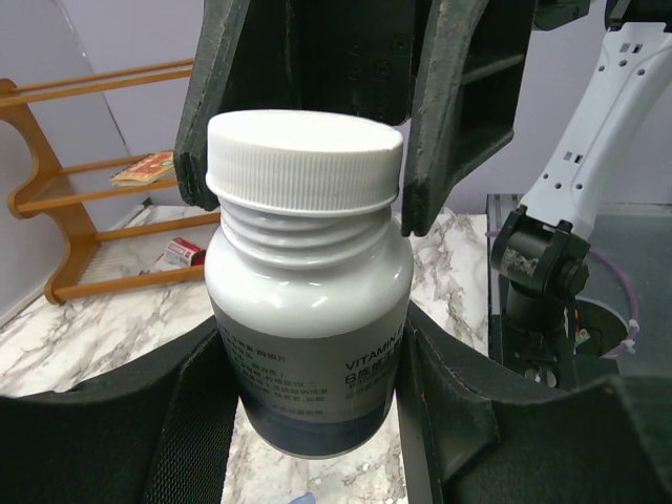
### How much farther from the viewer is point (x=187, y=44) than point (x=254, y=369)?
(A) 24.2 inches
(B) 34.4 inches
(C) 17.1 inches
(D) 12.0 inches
A

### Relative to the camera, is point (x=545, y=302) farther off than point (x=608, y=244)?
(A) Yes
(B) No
B

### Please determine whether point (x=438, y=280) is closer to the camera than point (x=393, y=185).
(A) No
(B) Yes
A

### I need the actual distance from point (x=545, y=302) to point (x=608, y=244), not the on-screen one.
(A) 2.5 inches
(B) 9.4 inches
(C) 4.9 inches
B

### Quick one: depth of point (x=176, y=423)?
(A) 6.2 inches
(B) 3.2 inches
B

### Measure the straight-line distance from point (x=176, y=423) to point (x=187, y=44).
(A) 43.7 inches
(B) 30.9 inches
B

